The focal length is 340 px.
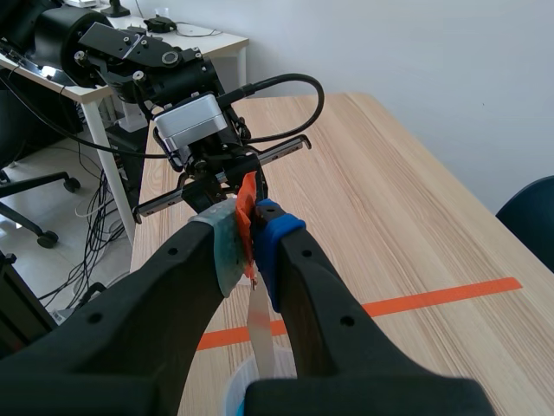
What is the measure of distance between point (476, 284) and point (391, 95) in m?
0.818

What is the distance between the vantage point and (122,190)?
114.5 centimetres

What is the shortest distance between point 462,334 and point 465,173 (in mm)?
845

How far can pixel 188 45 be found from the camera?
1.246m

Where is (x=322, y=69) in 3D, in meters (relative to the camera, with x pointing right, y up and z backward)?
(0.145, 0.496, -1.229)

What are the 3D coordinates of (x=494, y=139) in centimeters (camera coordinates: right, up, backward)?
(64.3, 20.1, -101.6)

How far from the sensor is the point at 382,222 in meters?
0.570

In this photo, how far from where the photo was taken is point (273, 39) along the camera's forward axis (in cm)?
127.8

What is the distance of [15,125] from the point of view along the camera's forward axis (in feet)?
4.382

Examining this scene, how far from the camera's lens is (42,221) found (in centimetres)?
153.4

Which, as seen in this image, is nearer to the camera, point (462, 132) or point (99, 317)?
point (99, 317)

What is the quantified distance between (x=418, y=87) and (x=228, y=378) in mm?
1023

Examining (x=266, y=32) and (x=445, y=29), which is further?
(x=266, y=32)

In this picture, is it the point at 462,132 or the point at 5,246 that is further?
the point at 5,246

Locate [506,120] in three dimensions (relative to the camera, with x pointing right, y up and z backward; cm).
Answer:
(64.9, 24.9, -96.8)

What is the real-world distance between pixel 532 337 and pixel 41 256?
1.637 m

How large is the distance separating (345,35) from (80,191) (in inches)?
57.24

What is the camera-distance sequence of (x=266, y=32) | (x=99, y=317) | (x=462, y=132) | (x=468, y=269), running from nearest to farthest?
(x=99, y=317) → (x=468, y=269) → (x=462, y=132) → (x=266, y=32)

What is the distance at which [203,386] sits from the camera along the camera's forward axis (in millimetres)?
364

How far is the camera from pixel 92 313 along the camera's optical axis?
2.60 inches

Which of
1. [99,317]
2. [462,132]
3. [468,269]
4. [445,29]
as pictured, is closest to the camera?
[99,317]

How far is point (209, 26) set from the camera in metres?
1.414

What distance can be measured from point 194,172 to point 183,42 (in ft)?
3.874
